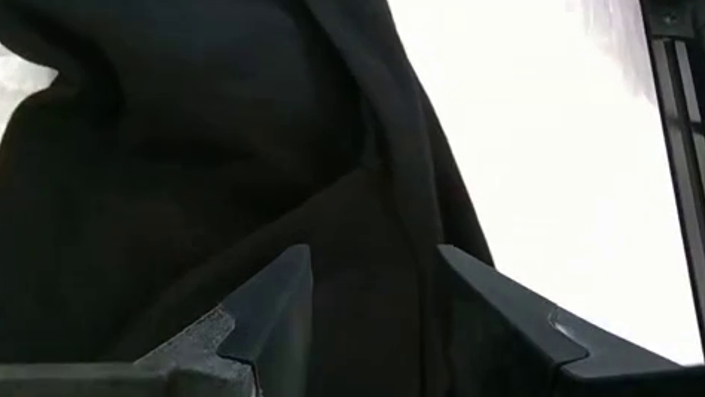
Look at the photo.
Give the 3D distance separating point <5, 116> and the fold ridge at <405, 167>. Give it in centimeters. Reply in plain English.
The actual distance between point <5, 116> and the fold ridge at <405, 167> is close to 17 centimeters.
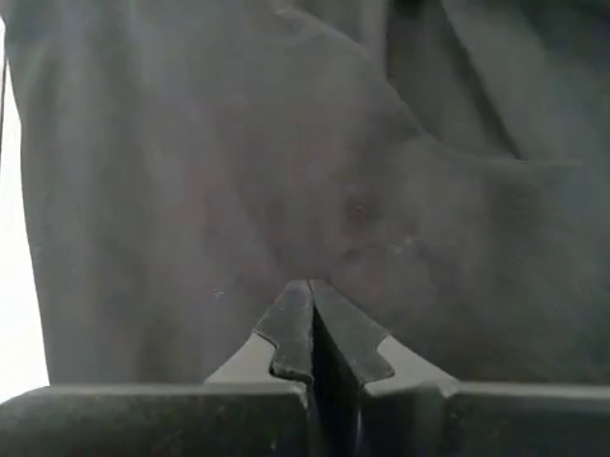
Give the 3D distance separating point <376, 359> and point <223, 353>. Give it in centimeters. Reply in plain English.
The actual distance between point <376, 359> and point <223, 353> is close to 8 centimeters.
